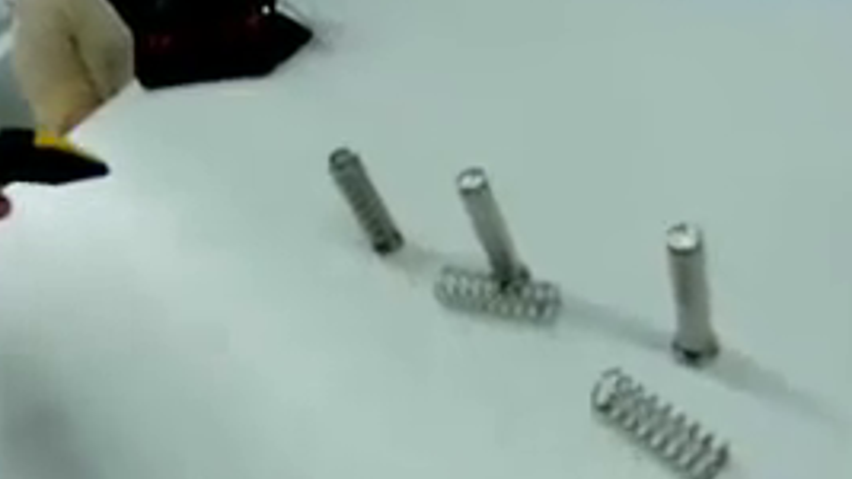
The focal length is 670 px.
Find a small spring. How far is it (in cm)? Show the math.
Pixel: (461, 288)
Edges: (435, 286), (558, 305)
Span in the image = √((558 - 435)² + (305 - 286)²) = 124 px
True span ≈ 5.3 cm
Distance = focal length · true span / span in the image = 670 · 5.3 / 124 = 28.6 cm
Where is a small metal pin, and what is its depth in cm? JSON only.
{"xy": [346, 167], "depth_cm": 29.7}
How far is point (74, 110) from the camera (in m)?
0.94
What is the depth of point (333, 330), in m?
0.30
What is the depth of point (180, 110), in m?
0.60
